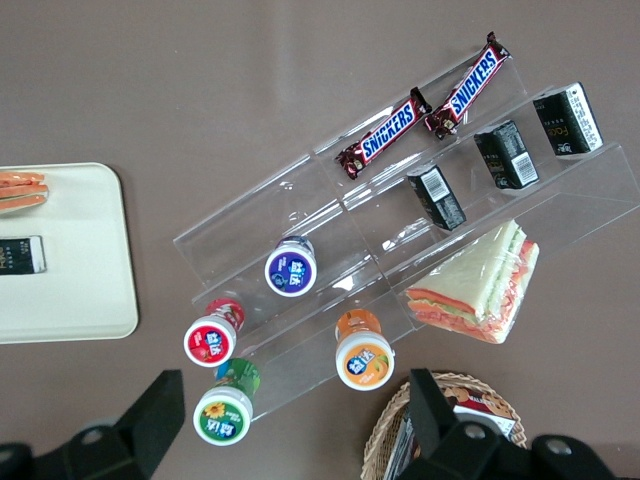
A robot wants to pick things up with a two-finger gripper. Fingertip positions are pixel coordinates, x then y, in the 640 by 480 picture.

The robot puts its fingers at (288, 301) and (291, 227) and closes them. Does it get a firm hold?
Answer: Yes

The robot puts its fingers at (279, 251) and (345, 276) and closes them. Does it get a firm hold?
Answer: No

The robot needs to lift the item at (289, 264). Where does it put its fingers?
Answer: [[260, 255], [324, 275]]

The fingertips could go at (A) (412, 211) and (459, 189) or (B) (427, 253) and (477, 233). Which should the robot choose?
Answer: A

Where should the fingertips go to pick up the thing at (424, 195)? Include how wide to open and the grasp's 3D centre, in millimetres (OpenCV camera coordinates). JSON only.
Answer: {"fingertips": [[417, 210], [454, 188]], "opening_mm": 50, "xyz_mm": [131, -48, 454]}

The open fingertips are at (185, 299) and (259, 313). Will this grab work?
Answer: No

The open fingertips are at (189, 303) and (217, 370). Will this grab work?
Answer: Yes

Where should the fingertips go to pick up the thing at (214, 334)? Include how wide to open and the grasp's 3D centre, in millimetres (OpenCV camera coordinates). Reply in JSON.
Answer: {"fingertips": [[187, 316], [243, 349]], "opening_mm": 76, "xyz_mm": [-127, 109, 452]}

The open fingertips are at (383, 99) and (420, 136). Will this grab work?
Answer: Yes

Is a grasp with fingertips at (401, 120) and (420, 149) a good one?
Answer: No

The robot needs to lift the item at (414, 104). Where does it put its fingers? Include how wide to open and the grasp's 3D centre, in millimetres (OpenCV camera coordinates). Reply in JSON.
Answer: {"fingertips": [[379, 113], [398, 144]], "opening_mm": 49, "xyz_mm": [89, -154, 532]}

